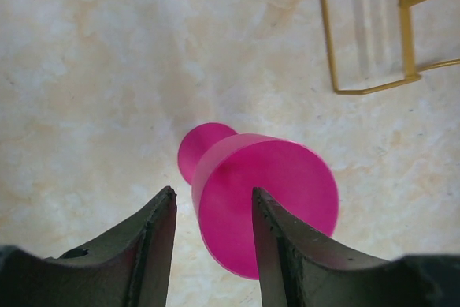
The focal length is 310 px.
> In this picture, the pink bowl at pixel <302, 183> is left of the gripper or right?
right
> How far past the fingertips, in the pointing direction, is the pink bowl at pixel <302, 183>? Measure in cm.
2.6 cm
